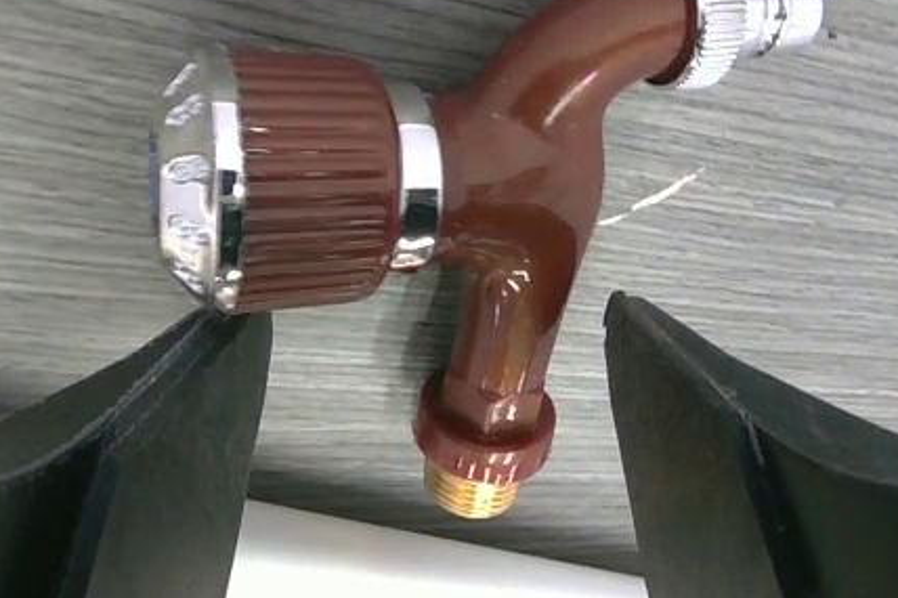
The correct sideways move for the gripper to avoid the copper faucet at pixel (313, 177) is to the right.
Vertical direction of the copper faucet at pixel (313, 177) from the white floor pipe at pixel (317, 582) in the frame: up
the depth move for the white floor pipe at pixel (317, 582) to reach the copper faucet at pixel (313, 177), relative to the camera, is closer
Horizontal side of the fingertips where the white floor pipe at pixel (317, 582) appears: left
